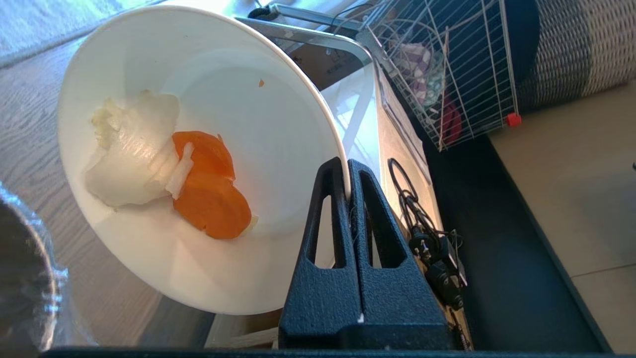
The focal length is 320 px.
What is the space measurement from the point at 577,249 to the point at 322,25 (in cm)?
96.5

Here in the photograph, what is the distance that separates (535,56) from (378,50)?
0.394 metres

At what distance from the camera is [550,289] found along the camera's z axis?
66.4cm

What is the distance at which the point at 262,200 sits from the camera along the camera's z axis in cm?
18.1

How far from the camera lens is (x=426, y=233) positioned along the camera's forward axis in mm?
520

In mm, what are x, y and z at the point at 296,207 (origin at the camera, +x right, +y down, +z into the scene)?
(-12, 13, 173)

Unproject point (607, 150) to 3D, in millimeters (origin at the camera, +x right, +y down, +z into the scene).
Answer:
(702, -77, 766)

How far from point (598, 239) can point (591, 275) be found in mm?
83

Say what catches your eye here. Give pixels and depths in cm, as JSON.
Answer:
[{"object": "bowl", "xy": [198, 153], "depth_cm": 16.6}]

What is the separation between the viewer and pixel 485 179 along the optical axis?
3.017ft

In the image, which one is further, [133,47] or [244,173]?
[244,173]

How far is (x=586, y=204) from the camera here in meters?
0.717

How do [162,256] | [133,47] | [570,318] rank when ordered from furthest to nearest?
[570,318], [162,256], [133,47]

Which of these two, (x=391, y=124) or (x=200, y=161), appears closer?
(x=200, y=161)

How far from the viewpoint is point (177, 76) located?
14.9 cm

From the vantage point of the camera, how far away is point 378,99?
2.408ft

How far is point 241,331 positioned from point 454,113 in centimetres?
79.4

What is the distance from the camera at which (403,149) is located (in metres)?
0.758
